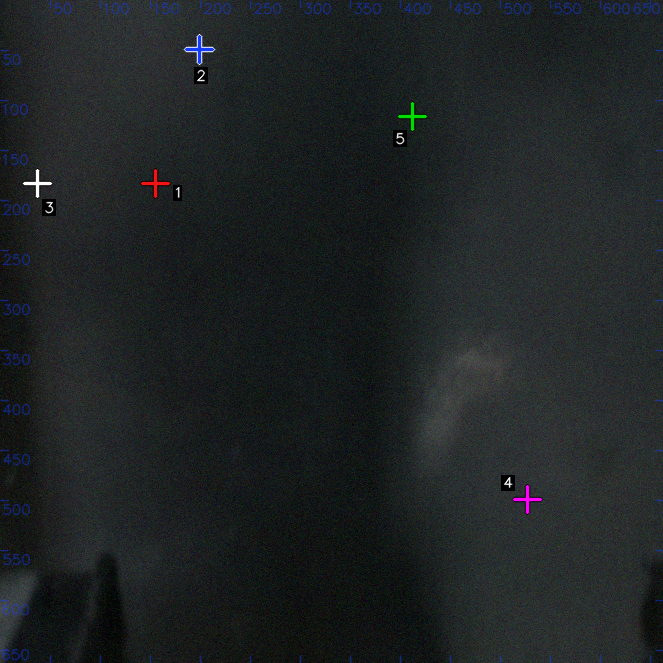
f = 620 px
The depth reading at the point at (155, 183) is 109 mm.
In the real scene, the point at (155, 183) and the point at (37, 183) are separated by 20 mm, point to point.
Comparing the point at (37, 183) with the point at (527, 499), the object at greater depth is the point at (527, 499).
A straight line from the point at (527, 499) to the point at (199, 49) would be 84 mm long.
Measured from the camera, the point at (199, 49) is 102 mm away.
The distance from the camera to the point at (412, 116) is 106 mm.
